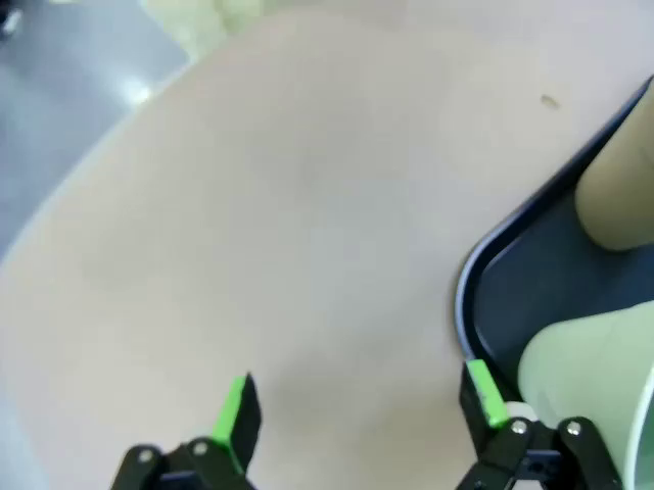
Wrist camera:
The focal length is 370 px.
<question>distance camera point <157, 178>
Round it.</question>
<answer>I'd estimate 29 cm.</answer>
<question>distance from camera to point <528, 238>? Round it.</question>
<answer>Close to 23 cm.</answer>
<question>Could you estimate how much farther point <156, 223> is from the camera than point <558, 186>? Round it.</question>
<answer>Roughly 6 cm.</answer>
